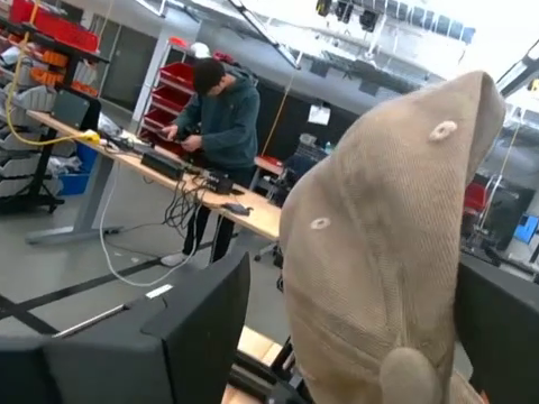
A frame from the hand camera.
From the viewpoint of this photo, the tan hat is 11 cm away.
